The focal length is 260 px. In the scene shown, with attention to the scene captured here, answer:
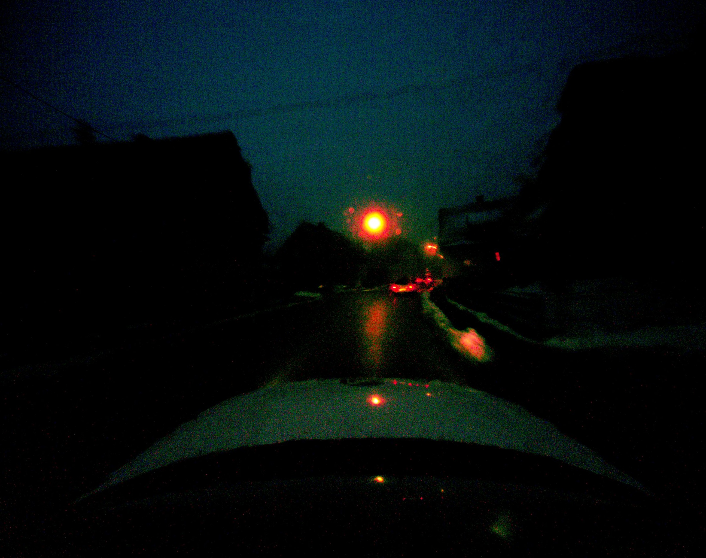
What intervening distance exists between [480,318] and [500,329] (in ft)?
5.62

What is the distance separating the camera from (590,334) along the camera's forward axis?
4958 mm

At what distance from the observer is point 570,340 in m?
5.02

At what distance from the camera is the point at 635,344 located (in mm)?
4784

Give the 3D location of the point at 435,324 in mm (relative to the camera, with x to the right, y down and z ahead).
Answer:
(2331, 1396, 7936)

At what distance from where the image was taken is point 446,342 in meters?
5.87

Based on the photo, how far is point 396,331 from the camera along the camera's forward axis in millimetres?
7558

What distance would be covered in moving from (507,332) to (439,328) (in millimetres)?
1621

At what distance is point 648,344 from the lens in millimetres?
4765

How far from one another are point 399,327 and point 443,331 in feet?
5.76

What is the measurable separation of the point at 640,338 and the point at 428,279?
92.1 feet

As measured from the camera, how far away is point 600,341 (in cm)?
484

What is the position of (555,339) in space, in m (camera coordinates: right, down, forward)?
(3.85, 1.18, 5.14)

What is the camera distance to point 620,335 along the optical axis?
4923mm

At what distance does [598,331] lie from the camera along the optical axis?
500 cm

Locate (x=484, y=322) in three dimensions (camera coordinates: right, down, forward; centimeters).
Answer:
(383, 135, 796)
